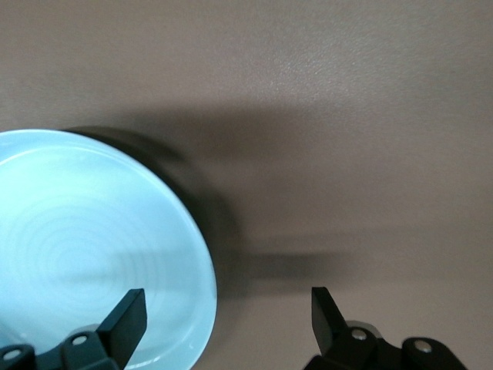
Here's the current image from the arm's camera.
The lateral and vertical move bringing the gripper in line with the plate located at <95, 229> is 0.085 m to the left and 0.030 m up.
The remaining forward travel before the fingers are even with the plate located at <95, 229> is 0.026 m.
